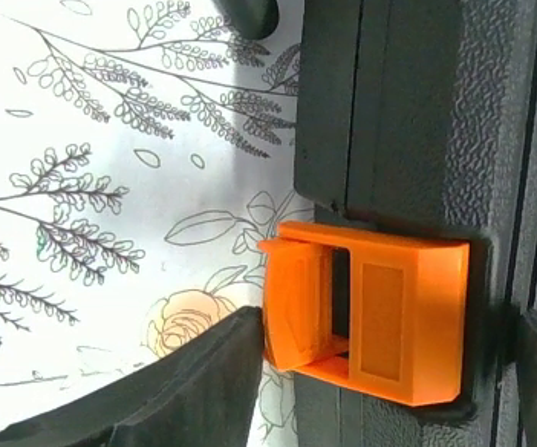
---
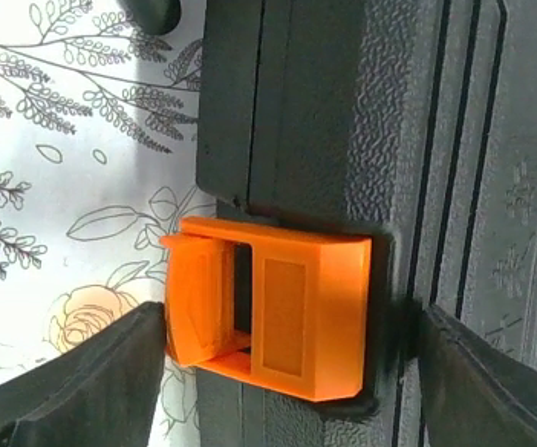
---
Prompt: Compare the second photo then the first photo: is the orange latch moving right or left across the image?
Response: right

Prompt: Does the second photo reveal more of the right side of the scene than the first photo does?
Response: yes

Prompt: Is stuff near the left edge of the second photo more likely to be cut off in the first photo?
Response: no

